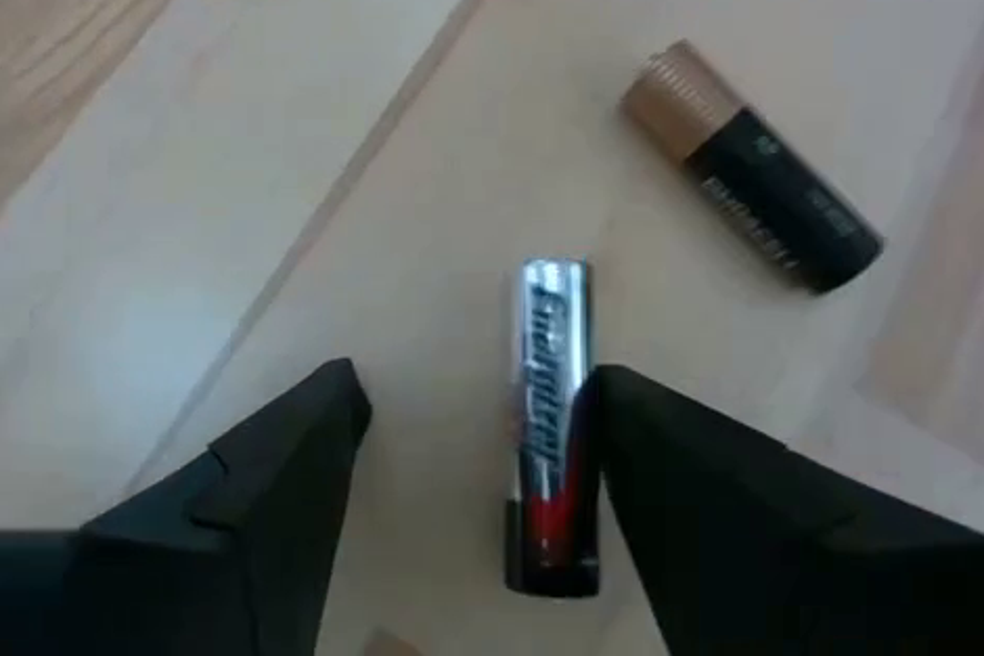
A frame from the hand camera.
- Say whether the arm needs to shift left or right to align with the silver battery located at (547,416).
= right
